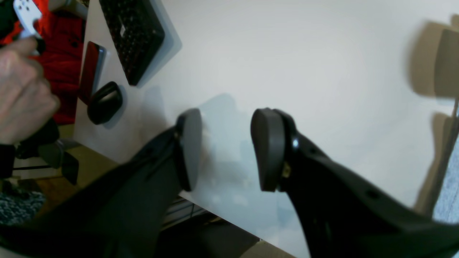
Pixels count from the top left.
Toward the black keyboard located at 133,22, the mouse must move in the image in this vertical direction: up.
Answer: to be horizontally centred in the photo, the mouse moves right.
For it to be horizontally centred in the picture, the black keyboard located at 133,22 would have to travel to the right.
